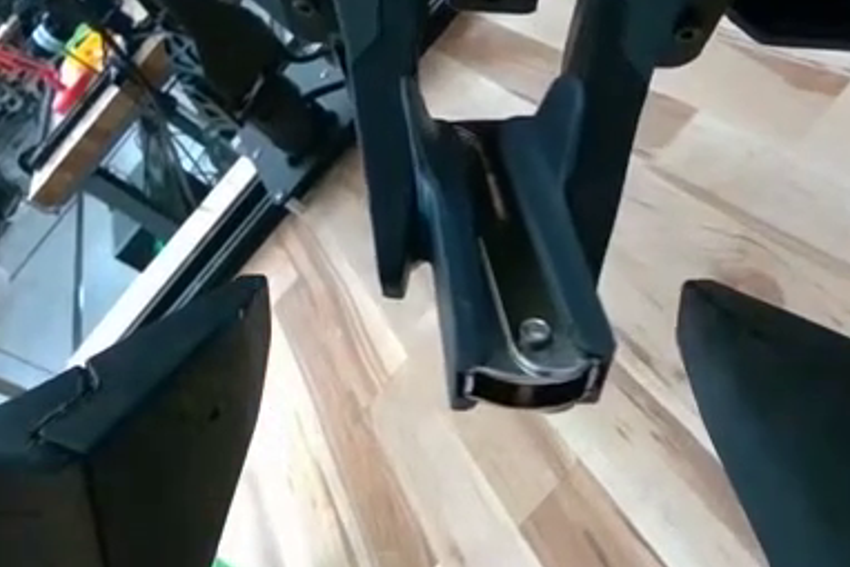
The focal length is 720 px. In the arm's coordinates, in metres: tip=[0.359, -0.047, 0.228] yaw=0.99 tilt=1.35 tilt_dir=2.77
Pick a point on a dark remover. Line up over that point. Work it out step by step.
Dark remover: pixel (515, 296)
Where the gripper would land: (485, 326)
Error right in the image ≈ 0.009 m
Error up in the image ≈ -0.005 m (measured parallel to the ground, though from here the point appears above the landing spot)
Image right, in the arm's axes = (cos(yaw), sin(yaw)) = (cos(0.99), sin(0.99)) = (0.549, 0.836)
Image up, in the arm's axes = (-sin(yaw), cos(yaw)) = (-0.836, 0.549)
Move = error right * image right + error up * image up = 0.009 * (0.549, 0.836) + (-0.005) * (-0.836, 0.549) = (0.009, 0.005) m
Goal = tip + move = (0.359, -0.047) + (0.009, 0.005) = (0.368, -0.042) m
Distance to move = sqrt(0.009^2 + 0.005^2) = 0.010 m
Already lined up (within 0.02 m)? 0.010 < 0.02, so yes
